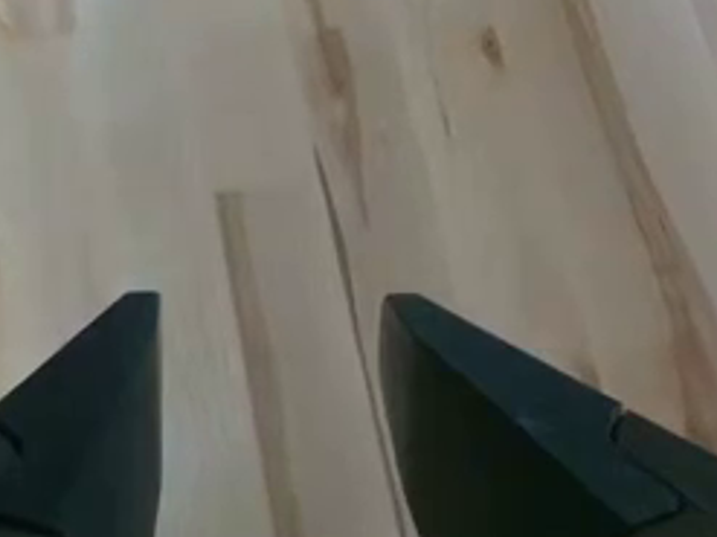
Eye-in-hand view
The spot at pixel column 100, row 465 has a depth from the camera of 2.6 inches.
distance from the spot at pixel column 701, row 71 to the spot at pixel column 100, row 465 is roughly 15.8 inches
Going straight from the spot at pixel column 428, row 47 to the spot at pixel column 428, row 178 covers 2.3 inches.
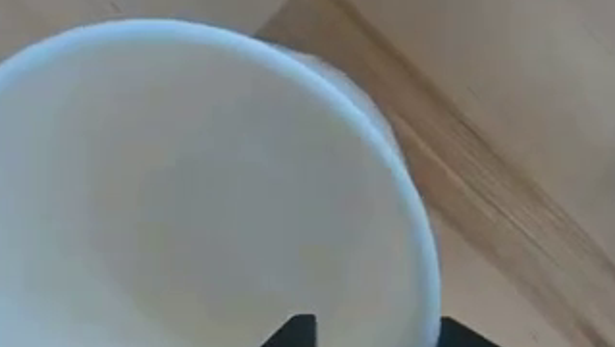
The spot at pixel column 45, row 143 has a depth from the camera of 4.6 inches.
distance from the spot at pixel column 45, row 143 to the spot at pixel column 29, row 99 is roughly 0.6 inches
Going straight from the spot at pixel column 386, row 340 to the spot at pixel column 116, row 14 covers 4.8 inches.
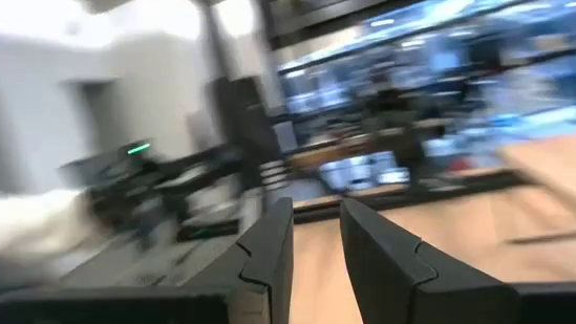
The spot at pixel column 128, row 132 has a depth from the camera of 161.1 inches.
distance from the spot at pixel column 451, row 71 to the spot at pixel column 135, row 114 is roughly 148.4 inches
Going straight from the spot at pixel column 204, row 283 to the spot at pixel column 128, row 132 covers 176.0 inches.
